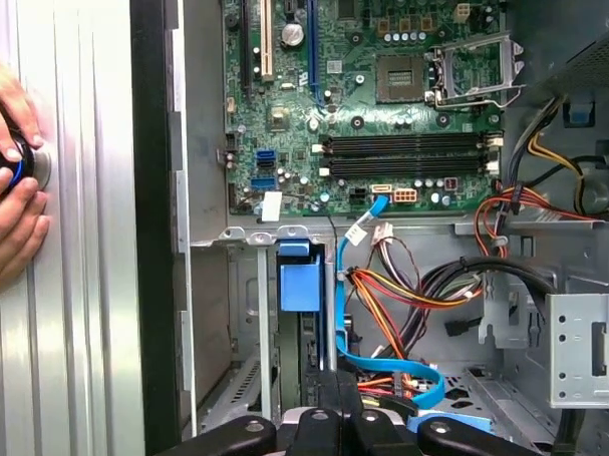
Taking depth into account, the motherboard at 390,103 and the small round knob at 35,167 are 34.7 centimetres apart.
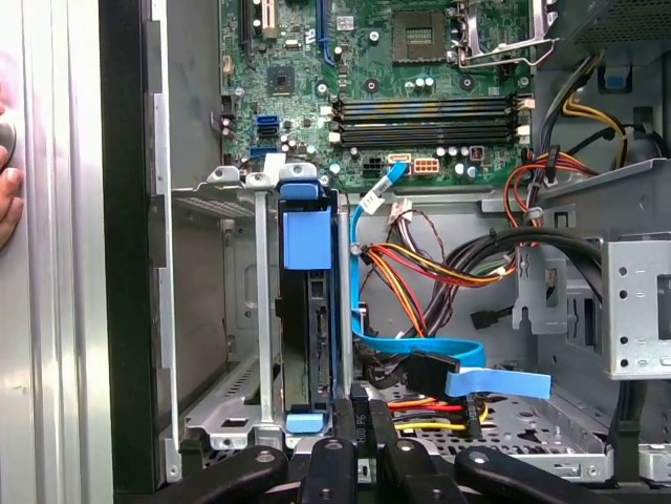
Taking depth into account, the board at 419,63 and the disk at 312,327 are 24.2 centimetres apart.
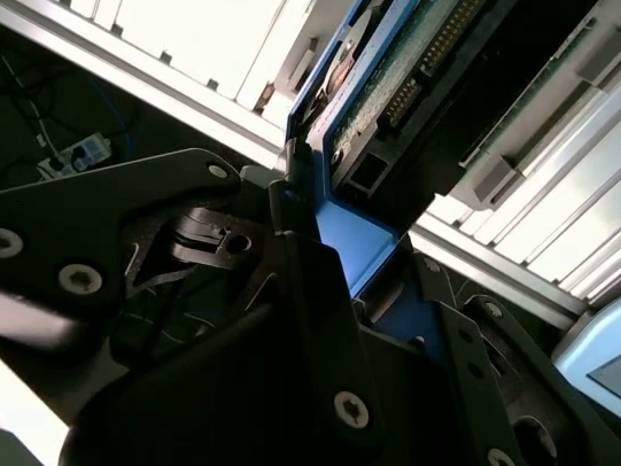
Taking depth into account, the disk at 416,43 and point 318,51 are 22.3 centimetres apart.
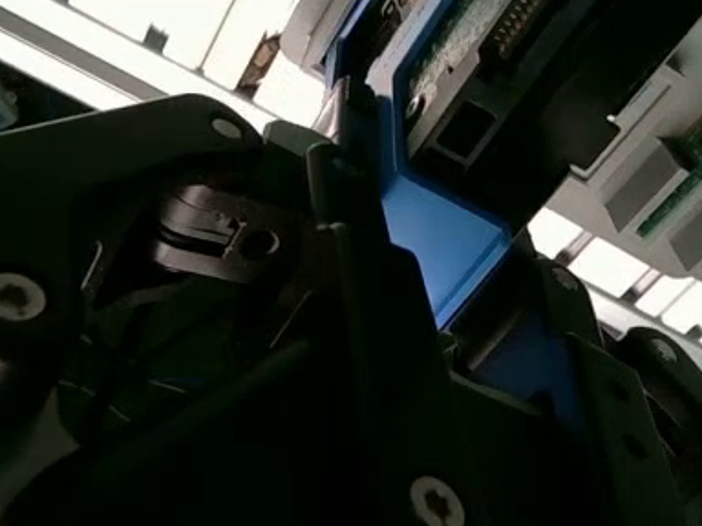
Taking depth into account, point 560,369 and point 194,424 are 5.3 centimetres apart.
